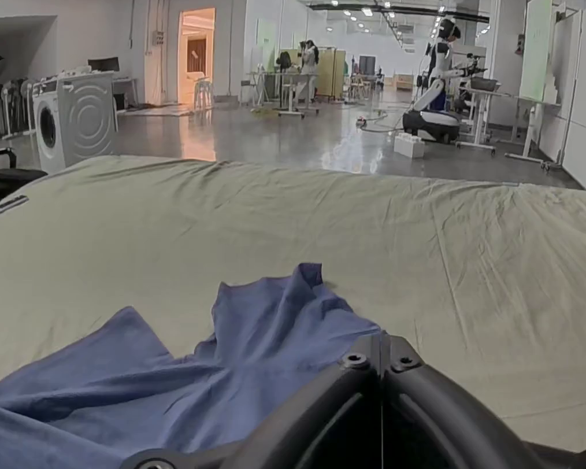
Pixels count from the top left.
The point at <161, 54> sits 6.78 m from the camera.
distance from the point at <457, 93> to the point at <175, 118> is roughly 4.84 m
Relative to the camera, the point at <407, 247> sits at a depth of 0.55 m.
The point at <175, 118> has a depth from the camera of 5.72 m.
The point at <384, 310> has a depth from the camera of 0.41 m.
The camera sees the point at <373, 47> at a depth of 6.10 m.
